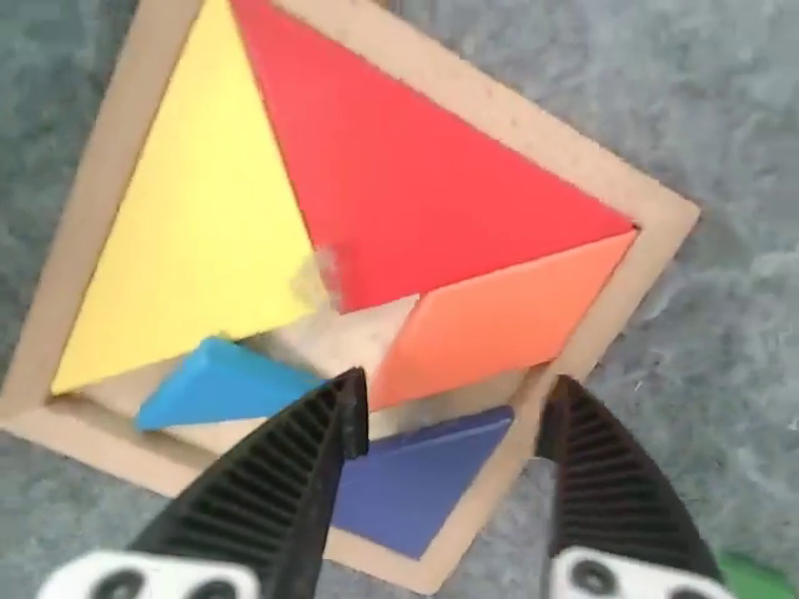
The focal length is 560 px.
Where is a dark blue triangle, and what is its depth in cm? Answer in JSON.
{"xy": [412, 479], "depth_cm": 15.5}
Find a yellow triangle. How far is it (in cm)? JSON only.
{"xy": [201, 238], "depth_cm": 13.1}
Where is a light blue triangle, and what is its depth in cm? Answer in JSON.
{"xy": [219, 381], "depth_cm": 13.7}
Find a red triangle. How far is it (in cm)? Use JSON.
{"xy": [412, 175], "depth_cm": 12.9}
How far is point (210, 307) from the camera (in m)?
0.14
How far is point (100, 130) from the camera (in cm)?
12.2
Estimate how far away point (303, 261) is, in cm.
13.3
